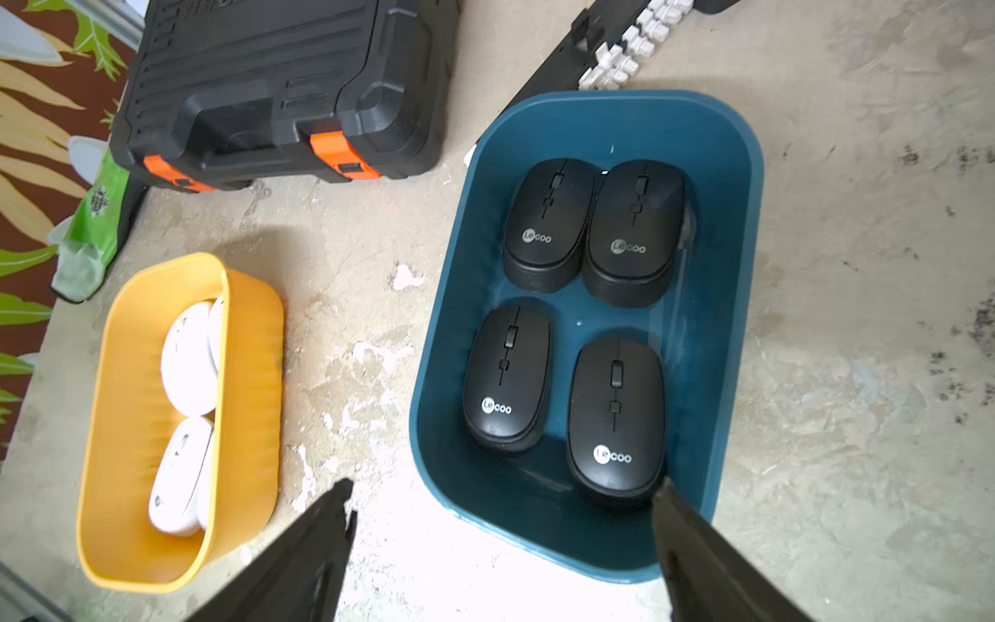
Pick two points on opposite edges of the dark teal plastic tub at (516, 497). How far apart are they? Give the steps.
True span ≈ 16.6 cm
Opposite edges: (436, 299), (740, 352)
Span in pixels = √((740 - 436)² + (352 - 299)²) = 309 px
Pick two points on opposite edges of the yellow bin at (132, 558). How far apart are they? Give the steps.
True span ≈ 17.1 cm
Opposite edges: (92, 412), (279, 436)
Span in pixels = √((279 - 92)² + (436 - 412)²) = 189 px
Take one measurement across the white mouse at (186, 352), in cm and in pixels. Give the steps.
True span ≈ 10.1 cm
Opposite edges: (183, 312), (193, 416)
Span in pixels = √((193 - 183)² + (416 - 312)²) = 104 px
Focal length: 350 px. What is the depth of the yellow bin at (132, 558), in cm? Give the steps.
Distance from the camera = focal length · true span / span in pixels = 350 · 17.1 / 189 = 31.7 cm
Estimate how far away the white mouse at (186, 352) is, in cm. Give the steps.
Distance from the camera = focal length · true span / span in pixels = 350 · 10.1 / 104 = 34.0 cm
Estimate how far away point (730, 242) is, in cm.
18.8
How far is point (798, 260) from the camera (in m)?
0.219
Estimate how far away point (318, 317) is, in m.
0.335
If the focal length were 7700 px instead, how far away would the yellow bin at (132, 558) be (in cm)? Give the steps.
Distance from the camera = focal length · true span / span in pixels = 7700 · 17.1 / 189 = 696.7 cm
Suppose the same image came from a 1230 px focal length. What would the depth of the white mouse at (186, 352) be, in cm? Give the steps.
Distance from the camera = focal length · true span / span in pixels = 1230 · 10.1 / 104 = 119.5 cm
